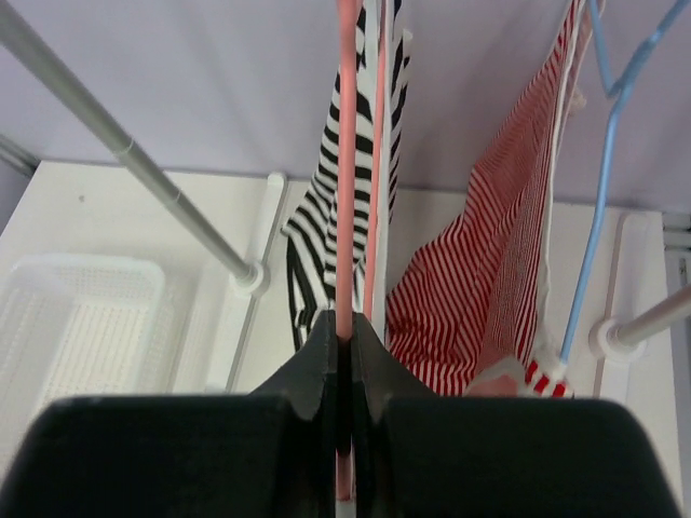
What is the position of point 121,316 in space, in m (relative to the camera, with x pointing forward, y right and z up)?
(0.665, -0.362, -0.084)

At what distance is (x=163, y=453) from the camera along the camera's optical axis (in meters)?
0.031

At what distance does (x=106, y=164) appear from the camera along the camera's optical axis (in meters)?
0.802

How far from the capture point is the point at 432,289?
0.592 m

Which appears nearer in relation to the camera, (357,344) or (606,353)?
(357,344)

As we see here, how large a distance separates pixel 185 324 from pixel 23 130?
47.2 cm

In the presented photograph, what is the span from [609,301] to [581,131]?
227 mm

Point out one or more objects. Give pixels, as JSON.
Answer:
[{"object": "light-blue hanger", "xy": [597, 216]}]

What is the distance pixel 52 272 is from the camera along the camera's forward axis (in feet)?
2.068

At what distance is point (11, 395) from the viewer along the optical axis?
2.039 ft

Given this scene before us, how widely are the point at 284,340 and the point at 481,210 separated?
1.095ft

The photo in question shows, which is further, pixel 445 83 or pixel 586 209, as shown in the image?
pixel 586 209

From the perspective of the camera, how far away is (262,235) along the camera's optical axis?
0.669 metres

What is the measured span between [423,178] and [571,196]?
21.7 cm

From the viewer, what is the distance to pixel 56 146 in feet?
2.534

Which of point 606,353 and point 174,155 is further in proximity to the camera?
point 174,155

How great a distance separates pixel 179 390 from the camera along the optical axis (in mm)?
611

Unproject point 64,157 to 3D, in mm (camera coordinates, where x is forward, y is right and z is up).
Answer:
(810, -553, 207)
